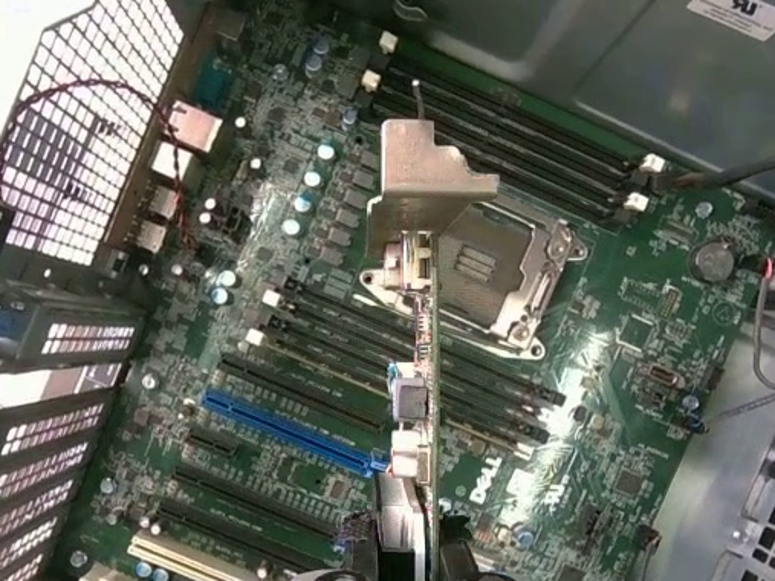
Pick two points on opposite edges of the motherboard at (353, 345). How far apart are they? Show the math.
Actual size ~ 29.3 cm
Endpoints: (145, 270), (677, 462)
Size in pixels = sqrt((677 - 145)**2 + (462 - 270)**2) = 566 px
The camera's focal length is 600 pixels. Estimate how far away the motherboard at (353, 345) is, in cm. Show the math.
Distance = focal length * actual size / size in pixels = 600 * 29.3 / 566 = 31.1 cm
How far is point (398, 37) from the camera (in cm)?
30.3
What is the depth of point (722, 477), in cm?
33.2
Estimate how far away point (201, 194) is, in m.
0.302
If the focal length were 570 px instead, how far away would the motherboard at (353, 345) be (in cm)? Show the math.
Distance = focal length * actual size / size in pixels = 570 * 29.3 / 566 = 29.5 cm
